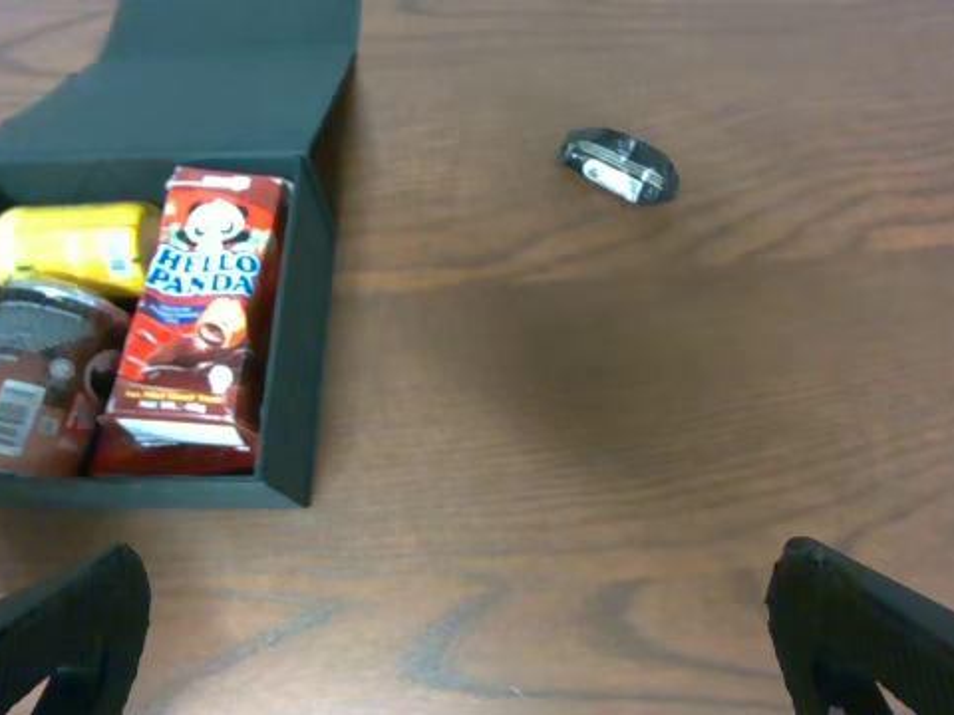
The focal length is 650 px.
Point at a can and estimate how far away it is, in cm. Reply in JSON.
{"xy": [32, 394], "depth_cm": 32.2}
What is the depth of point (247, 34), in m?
0.498
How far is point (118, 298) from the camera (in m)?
0.379
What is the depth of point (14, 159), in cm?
36.3
